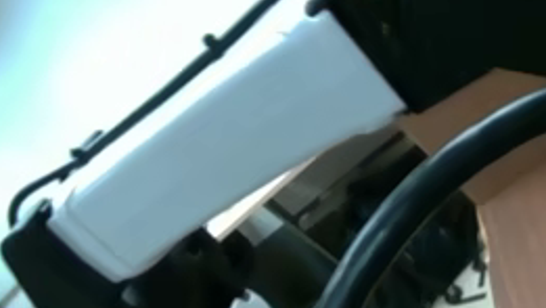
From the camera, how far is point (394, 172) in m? 2.3 m
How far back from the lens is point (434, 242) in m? 2.3 m
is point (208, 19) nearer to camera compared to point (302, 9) Nope
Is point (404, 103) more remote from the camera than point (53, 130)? Nope
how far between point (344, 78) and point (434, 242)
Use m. 2.1 m
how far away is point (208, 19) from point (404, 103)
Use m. 2.3 m
